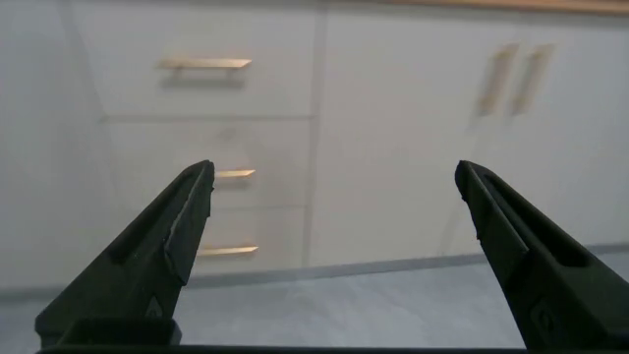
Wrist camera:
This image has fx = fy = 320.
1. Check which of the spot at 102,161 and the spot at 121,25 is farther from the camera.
spot at 102,161
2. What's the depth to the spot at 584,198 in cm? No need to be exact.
100
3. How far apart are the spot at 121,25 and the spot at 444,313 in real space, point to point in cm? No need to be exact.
105
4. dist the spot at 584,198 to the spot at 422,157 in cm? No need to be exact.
62
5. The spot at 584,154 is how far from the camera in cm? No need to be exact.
89
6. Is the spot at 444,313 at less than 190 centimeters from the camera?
yes
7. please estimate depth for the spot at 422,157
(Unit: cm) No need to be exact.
80
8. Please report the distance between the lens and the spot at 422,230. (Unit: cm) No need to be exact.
98
